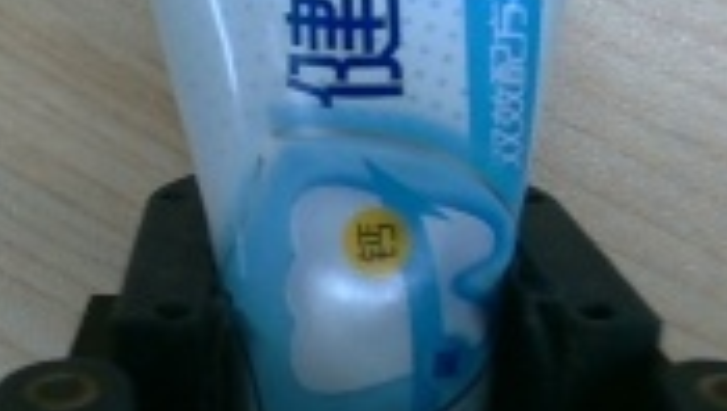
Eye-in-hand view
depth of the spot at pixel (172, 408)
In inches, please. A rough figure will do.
3
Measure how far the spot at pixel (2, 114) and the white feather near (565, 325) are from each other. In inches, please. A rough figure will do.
not visible
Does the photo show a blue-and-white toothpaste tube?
yes
